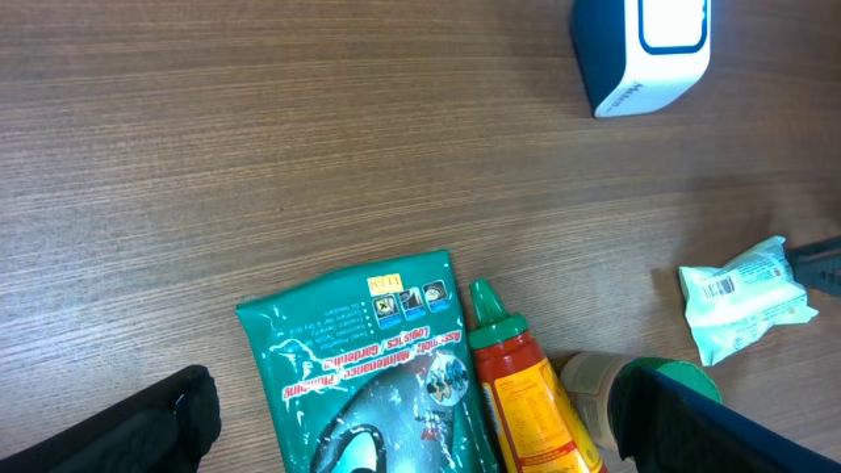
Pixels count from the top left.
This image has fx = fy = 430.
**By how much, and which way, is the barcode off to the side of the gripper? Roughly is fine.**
Right by 10 inches

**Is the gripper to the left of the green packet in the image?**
Nope

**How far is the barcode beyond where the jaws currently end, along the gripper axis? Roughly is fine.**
9 inches

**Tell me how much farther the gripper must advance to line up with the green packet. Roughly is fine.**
5 inches

